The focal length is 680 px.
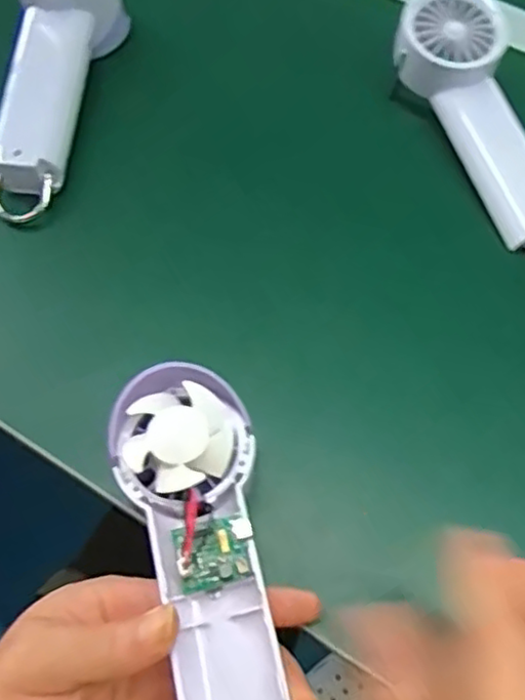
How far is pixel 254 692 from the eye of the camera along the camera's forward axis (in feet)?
0.884

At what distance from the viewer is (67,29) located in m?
0.433

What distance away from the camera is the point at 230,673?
0.275 metres

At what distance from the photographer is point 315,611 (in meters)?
0.292

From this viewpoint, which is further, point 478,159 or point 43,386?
point 43,386

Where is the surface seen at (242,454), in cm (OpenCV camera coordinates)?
(-0.9, 4.7, 30.7)

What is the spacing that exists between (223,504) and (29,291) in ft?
2.100

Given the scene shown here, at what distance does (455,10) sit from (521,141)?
0.093 metres

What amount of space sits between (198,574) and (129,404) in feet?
0.258

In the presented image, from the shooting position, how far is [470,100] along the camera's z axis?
0.408 metres

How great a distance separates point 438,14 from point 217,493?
1.038 feet

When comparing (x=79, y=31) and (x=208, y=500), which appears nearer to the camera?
(x=208, y=500)

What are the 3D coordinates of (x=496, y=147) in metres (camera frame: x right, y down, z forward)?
(0.140, -0.121, 0.403)

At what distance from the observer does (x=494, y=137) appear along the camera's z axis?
0.404 m

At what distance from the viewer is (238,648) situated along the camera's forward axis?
0.278 metres

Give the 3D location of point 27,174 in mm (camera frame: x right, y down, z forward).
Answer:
(-134, -100, 400)

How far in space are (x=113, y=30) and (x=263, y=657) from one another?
39.4 centimetres

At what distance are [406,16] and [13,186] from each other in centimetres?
25.4

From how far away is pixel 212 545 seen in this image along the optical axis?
11.36 inches

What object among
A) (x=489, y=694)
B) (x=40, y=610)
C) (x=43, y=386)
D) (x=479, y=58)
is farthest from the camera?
(x=43, y=386)

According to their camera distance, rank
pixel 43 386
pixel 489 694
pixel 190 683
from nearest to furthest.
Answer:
1. pixel 489 694
2. pixel 190 683
3. pixel 43 386

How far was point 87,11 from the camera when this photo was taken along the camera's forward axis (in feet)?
1.420

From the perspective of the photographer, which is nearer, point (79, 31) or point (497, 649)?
point (497, 649)
